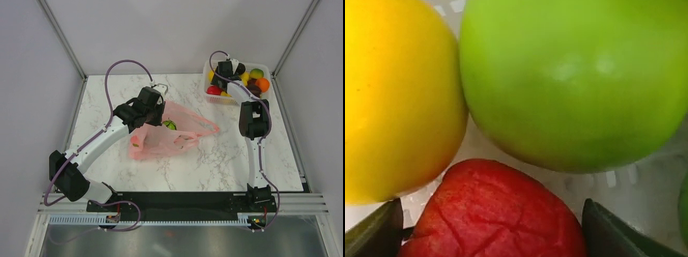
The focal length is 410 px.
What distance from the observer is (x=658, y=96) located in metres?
0.110

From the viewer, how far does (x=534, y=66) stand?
0.110 metres

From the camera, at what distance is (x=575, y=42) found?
10.6cm

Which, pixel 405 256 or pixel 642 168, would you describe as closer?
pixel 405 256

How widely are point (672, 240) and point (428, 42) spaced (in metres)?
0.129

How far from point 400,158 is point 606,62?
6.6cm

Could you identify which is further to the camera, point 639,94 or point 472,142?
point 472,142

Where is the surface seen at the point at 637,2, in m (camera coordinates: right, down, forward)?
(0.031, -0.032, 0.107)

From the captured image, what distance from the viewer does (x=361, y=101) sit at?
11.5 cm

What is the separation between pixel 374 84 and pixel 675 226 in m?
0.135

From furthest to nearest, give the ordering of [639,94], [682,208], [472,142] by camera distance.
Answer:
[472,142] > [682,208] > [639,94]

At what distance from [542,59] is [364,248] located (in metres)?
0.067

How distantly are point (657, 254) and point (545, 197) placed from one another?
0.132 ft

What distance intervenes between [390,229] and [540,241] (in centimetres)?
4.6

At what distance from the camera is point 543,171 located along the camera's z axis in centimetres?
17.9

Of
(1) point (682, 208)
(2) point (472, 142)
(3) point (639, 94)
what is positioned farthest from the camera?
(2) point (472, 142)

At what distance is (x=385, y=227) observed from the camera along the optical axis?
0.119 meters

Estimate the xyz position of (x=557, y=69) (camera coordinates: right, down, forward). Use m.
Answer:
(0.011, -0.015, 0.108)

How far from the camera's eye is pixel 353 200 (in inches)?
5.06

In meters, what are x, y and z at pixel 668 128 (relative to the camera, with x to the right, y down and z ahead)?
(0.043, 0.000, 0.117)

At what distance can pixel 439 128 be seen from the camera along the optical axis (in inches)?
5.02

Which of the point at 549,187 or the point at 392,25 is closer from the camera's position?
the point at 392,25

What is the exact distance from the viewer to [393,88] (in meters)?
0.118
